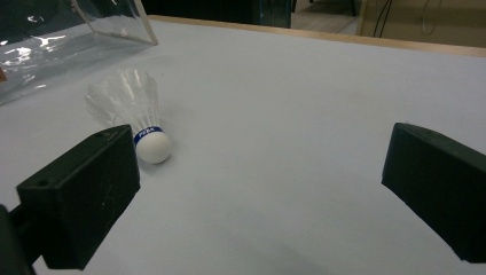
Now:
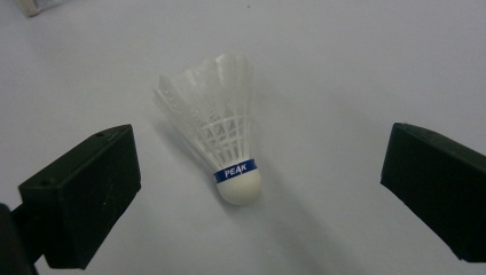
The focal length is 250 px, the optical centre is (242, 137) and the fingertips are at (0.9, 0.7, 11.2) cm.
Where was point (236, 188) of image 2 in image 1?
[148, 146]
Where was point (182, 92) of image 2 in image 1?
[103, 89]
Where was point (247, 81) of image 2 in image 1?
[150, 85]
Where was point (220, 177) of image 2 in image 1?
[136, 139]
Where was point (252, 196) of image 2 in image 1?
[162, 151]
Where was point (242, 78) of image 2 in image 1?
[145, 82]
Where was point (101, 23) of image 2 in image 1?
[52, 101]
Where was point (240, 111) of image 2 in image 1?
[146, 99]
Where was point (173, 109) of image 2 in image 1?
[99, 104]
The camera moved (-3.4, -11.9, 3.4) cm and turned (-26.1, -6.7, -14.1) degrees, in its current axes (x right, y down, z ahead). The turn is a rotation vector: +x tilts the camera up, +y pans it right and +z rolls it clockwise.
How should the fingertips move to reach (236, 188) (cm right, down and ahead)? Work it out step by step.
In image 1: (148, 146)
Lens distortion: small
With the camera's turn undone = (148, 146) rotated by (26.1, 6.7, 14.1) degrees = (187, 6)
Parallax in y = 6 - 188 = -182 px
Pixels from centre = 6 - 137 = -131 px
Depth = (focal length * move down - pixels from centre * move ahead) / parallax = (250 * (-11.9) - (-131) * 3.4) / (-182) = (-2975 - (-445.4)) / (-182) = -2529.6 / (-182) = 13.9 cm
Right of the camera = (x - centre x) * depth / focal length = (236 - 242) * 13.9 / 250 = -0.3 cm
Down from the camera = (y - centre y) * depth / focal length = (188 - 137) * 13.9 / 250 = 2.8 cm
Offset = (right, down, depth) - fingertips = (-0.3, 2.8, 13.9) - (0.9, 0.7, 11.2) = (-1.2, 2.1, 2.7) cm
Would the fingertips close on that exact spot? no
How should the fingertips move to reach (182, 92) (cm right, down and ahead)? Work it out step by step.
In image 1: (103, 89)
Lens distortion: small
With the camera's turn undone = (103, 89) rotated by (26.1, 6.7, 14.1) degrees = (144, -82)
Parallax in y = -82 - 92 = -174 px
Pixels from centre = -82 - 137 = -219 px
Depth = (focal length * move down - pixels from centre * move ahead) / parallax = (250 * (-11.9) - (-219) * 3.4) / (-174) = (-2975 - (-744.6)) / (-174) = -2230.4 / (-174) = 12.8 cm
Right of the camera = (x - centre x) * depth / focal length = (182 - 242) * 12.8 / 250 = -3.1 cm
Down from the camera = (y - centre y) * depth / focal length = (92 - 137) * 12.8 / 250 = -2.3 cm
Offset = (right, down, depth) - fingertips = (-3.1, -2.3, 12.8) - (0.9, 0.7, 11.2) = (-4.0, -3.0, 1.6) cm
Would the fingertips close on that exact spot? no
